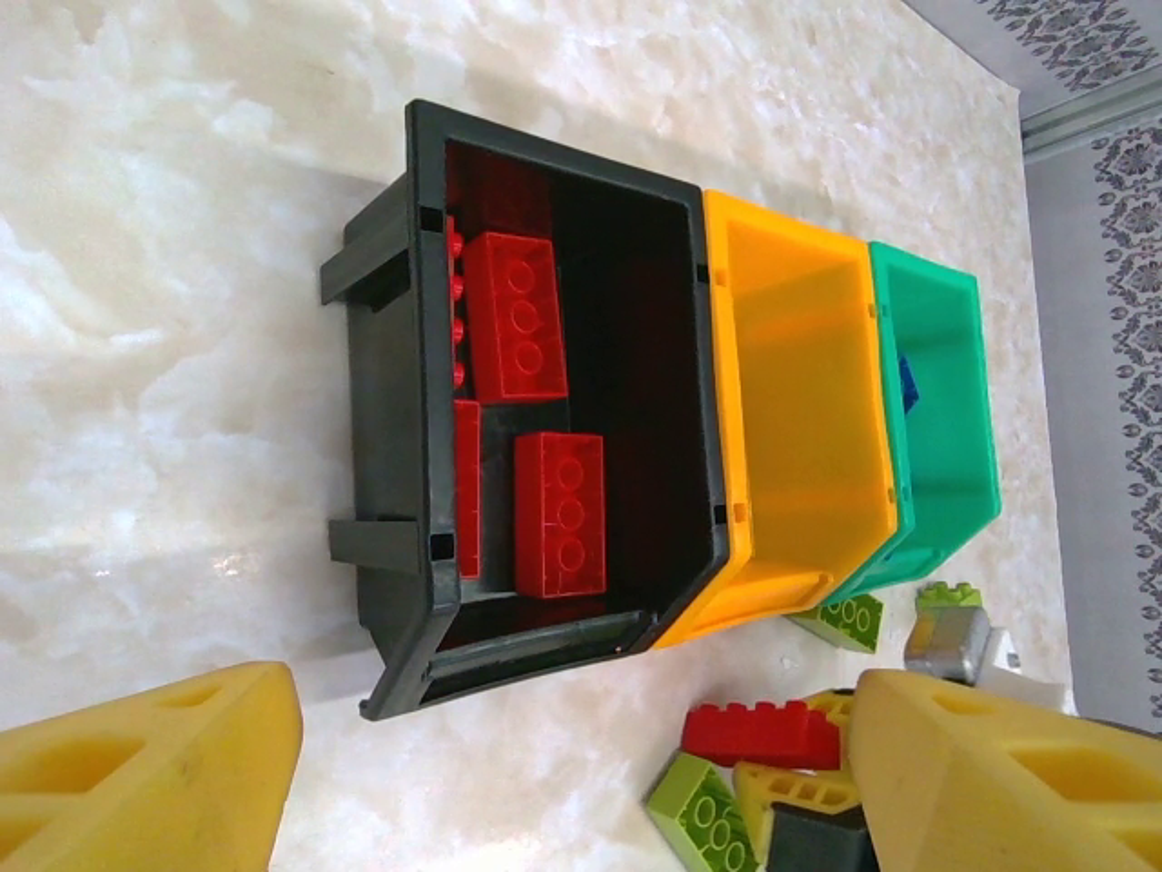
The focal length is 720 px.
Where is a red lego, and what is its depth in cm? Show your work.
Location: (558, 464)
Opposite edges: (558, 432), (561, 596)
Span in the image = √((561 - 558)² + (596 - 432)²) = 164 px
True span ≈ 6.4 cm
Depth = focal length · true span / span in the image = 720 · 6.4 / 164 = 28.1 cm
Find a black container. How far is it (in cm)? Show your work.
Location: (574, 195)
Opposite edges: (498, 125), (538, 672)
Span in the image = √((538 - 498)² + (672 - 125)²) = 548 px
True span ≈ 18.1 cm
Depth = focal length · true span / span in the image = 720 · 18.1 / 548 = 23.8 cm
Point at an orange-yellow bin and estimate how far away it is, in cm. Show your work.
Location: (792, 291)
Opposite edges: (774, 612), (814, 227)
Span in the image = √((814 - 774)² + (612 - 227)²) = 387 px
True span ≈ 17.9 cm
Depth = focal length · true span / span in the image = 720 · 17.9 / 387 = 33.3 cm
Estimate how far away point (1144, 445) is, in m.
0.69
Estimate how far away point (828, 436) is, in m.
0.35
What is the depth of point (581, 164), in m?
0.24
